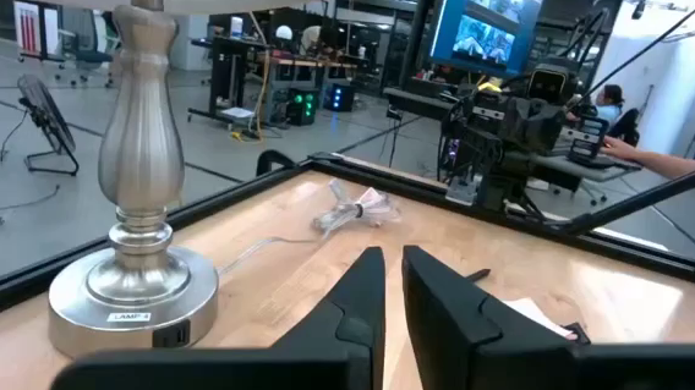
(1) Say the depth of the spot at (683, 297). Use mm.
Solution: 575 millimeters or so.
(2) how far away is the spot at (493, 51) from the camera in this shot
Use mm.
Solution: The camera is 1508 millimeters from the spot at (493, 51).
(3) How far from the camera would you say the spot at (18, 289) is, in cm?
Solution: Maybe 33.3 centimeters.
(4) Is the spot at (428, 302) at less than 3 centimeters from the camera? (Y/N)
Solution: N
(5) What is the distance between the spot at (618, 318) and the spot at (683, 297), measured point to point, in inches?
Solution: Approximately 7.2 inches.
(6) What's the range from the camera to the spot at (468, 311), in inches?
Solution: About 2.7 inches from the camera.
